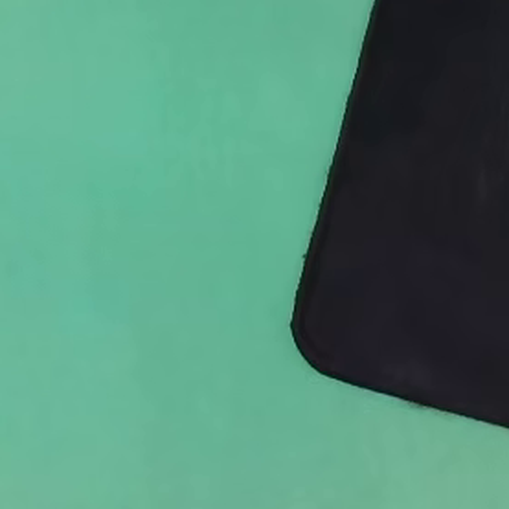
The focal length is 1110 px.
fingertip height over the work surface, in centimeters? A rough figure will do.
23
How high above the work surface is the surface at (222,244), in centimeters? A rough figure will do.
0
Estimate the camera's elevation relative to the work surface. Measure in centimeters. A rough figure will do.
35
